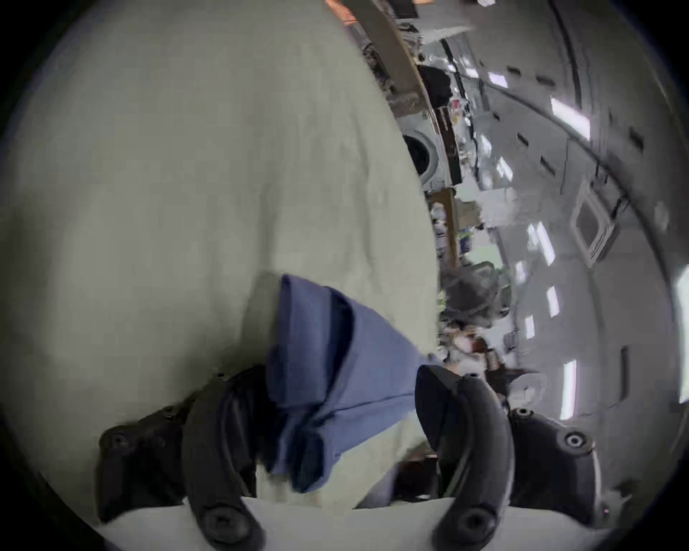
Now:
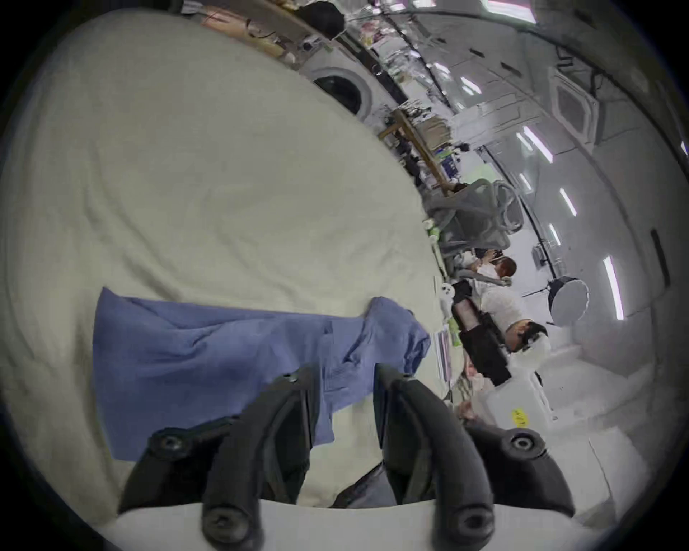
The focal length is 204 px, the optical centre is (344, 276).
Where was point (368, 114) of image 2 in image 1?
[427, 180]
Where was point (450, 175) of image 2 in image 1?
[463, 252]
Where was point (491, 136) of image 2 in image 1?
[507, 221]
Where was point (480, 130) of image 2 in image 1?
[500, 214]
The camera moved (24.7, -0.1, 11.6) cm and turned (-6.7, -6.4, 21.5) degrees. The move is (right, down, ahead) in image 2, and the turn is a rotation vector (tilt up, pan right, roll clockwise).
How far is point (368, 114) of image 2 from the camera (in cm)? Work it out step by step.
In image 1: (427, 180)
Lens distortion: too large to triangulate
Depth by eye ≈ 99.3 cm
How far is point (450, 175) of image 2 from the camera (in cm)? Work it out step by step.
In image 1: (463, 252)
Lens distortion: too large to triangulate
Depth by eye ≈ 174.4 cm
